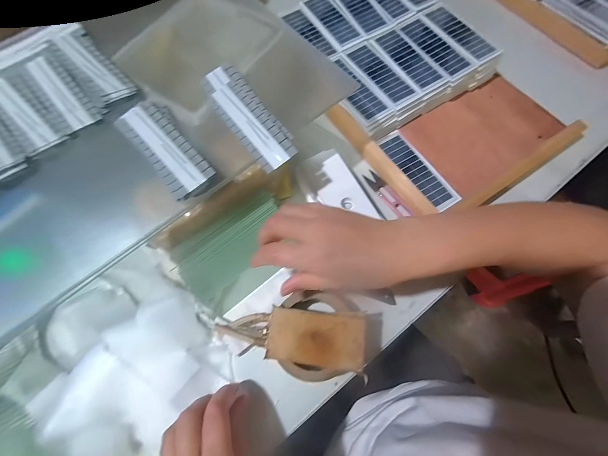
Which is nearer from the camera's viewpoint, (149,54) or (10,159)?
(10,159)

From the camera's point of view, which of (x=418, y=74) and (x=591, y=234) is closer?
(x=591, y=234)

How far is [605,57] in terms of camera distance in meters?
0.462

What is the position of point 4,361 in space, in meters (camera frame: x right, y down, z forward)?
(-0.316, 0.141, 0.280)

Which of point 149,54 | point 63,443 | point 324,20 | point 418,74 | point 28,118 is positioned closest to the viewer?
point 63,443

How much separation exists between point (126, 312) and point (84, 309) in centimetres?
5.2

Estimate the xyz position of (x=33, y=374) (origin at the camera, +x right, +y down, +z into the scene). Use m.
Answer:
(-0.287, 0.156, 0.281)

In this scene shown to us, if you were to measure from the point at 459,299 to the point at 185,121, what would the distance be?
1.152 metres

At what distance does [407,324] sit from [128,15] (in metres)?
0.535

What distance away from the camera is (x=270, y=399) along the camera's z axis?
0.960 ft

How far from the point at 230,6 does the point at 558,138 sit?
0.523 metres

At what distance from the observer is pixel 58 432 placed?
25.3cm

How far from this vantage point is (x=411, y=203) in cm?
36.1

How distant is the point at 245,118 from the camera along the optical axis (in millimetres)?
286

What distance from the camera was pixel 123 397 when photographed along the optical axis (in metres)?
0.273

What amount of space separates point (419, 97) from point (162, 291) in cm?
45.3

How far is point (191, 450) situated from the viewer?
218 millimetres

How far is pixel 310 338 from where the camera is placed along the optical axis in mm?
270

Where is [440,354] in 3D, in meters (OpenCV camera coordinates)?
(0.510, 0.471, 0.988)

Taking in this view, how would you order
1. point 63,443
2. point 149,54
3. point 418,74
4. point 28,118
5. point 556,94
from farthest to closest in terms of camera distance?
1. point 556,94
2. point 418,74
3. point 149,54
4. point 28,118
5. point 63,443

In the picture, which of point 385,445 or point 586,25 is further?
point 586,25

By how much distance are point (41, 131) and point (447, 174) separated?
49.5 cm

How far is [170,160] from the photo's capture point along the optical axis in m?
0.265
